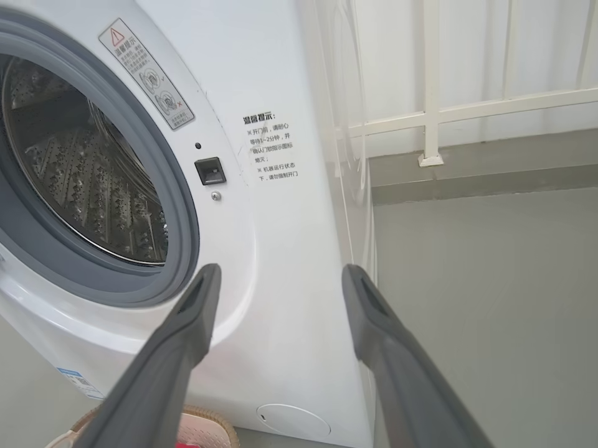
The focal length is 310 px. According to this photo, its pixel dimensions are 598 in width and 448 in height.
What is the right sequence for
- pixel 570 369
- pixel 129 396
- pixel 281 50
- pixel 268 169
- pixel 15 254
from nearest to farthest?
pixel 129 396, pixel 281 50, pixel 268 169, pixel 15 254, pixel 570 369

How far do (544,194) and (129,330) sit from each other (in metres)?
1.038

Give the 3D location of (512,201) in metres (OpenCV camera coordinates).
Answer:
(0.587, -0.062, 0.871)

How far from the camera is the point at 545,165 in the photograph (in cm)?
85.1

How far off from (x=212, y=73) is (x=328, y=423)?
0.401 metres

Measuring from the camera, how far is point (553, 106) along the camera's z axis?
85.4 cm

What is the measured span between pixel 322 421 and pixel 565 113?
108.4cm

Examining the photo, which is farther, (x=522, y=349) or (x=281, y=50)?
(x=522, y=349)

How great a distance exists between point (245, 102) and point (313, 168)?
2.34 inches

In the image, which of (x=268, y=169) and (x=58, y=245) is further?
(x=58, y=245)

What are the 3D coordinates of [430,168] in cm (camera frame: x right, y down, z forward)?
(39.5, -16.3, 94.3)

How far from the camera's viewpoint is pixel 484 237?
0.769 m

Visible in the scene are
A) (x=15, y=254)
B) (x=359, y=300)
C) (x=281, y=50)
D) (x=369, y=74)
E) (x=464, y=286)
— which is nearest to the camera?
(x=359, y=300)

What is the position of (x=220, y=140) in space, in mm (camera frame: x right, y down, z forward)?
(-57, -60, 219)

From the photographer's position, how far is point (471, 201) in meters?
0.910

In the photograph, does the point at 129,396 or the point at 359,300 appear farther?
the point at 359,300

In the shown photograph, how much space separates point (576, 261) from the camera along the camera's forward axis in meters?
0.654

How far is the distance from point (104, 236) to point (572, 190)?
3.762 ft

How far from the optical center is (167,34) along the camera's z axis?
17.2 centimetres

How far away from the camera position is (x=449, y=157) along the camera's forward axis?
98.6 centimetres

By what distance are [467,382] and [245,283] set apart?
415mm

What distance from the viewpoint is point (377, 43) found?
2.764 feet

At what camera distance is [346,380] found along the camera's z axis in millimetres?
317
